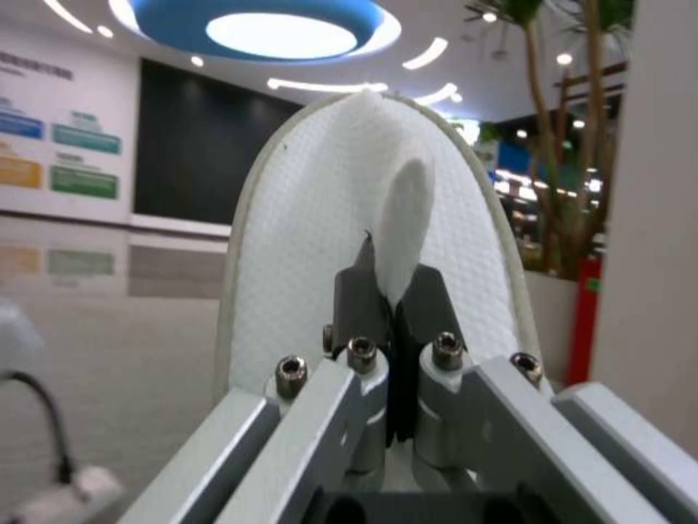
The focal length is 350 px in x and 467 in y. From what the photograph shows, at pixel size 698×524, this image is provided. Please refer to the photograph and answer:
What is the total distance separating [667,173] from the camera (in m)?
1.228

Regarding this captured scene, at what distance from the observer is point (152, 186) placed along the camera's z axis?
4.731 m

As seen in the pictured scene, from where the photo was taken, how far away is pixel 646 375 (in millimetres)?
1245

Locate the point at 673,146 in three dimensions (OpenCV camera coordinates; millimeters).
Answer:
(1135, -305, 1217)

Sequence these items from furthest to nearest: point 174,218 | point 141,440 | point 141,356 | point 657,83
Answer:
point 174,218 → point 141,356 → point 657,83 → point 141,440

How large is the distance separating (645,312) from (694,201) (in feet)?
1.037

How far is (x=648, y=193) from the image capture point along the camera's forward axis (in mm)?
1278

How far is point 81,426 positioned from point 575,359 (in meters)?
2.006

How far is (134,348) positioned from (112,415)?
52.8 centimetres

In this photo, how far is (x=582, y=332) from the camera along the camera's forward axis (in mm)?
1629

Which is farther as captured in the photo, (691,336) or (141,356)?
(141,356)

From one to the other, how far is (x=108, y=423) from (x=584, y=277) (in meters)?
1.981

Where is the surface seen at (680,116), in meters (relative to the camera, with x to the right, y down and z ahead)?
(1.149, -0.382, 1.207)

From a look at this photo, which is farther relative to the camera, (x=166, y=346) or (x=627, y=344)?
(x=166, y=346)

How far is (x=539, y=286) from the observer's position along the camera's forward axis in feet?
5.856

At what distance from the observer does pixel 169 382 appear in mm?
1417

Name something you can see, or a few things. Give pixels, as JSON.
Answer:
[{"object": "slipper", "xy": [327, 241]}]

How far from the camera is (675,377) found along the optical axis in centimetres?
117.4
